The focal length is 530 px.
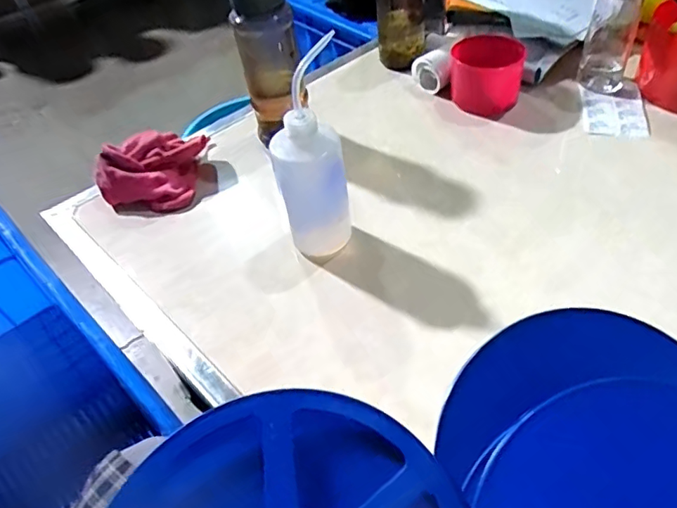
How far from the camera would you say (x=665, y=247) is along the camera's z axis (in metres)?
0.556

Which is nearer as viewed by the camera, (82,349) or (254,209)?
(254,209)

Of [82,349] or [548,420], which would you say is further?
[82,349]

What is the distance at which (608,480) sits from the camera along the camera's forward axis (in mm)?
254

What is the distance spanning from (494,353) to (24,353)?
3.476ft

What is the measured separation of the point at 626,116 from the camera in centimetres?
71.6

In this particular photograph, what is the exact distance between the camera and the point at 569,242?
22.60 inches

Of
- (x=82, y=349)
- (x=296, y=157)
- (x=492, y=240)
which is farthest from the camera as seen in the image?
(x=82, y=349)

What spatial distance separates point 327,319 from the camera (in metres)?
0.559

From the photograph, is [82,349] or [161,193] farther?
[82,349]

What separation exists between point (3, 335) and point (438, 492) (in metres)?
1.041

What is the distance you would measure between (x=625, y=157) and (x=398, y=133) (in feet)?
0.999

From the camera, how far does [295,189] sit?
53.3 cm

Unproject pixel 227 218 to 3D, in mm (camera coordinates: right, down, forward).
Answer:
(-143, -46, 697)

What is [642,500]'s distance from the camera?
0.250 m

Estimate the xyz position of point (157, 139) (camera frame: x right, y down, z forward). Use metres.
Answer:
(-0.238, -0.152, 0.722)

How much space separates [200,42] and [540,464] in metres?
2.268

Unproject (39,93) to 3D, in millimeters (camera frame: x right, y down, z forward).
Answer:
(-1190, -643, 2217)

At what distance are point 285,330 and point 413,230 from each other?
19.0 cm

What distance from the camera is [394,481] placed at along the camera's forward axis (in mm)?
253

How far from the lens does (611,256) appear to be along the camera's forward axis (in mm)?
552

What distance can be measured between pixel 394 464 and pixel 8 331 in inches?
40.31

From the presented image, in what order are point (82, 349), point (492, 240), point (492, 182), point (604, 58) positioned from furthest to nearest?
point (82, 349)
point (604, 58)
point (492, 182)
point (492, 240)
